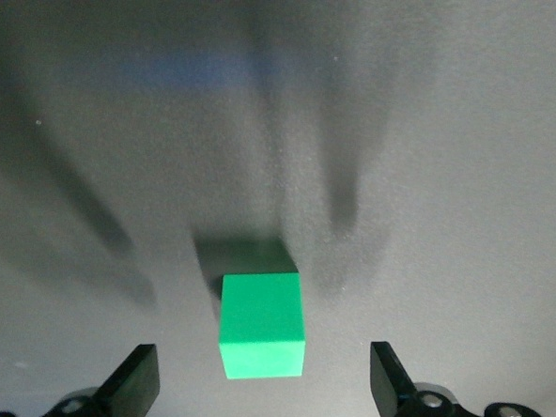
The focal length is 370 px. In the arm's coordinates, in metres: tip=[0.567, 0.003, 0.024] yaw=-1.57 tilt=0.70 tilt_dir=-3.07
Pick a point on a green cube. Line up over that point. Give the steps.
Green cube: at (262, 324)
Spot straight below the gripper: (265, 367)
Gap right in the picture ≈ 0.000 m
Gap up in the picture ≈ 0.025 m
Picture right, in the arm's axes = (cos(yaw), sin(yaw)) = (cos(-1.57), sin(-1.57)) = (0.001, -1.000)
Picture up, in the arm's axes = (-sin(yaw), cos(yaw)) = (1.000, 0.001)
Move = gap right × picture right + gap up × picture up = 0.000 × (0.001, -1.000) + 0.025 × (1.000, 0.001) = (0.025, 0.000) m
Target = tip + move = (0.567, 0.003) + (0.025, 0.000) = (0.592, 0.003) m
Length of the move = √(0.025² + 0.000²) = 0.025 m
Lined up before the move (within 0.02 m)? 0.025 ≥ 0.02, so no
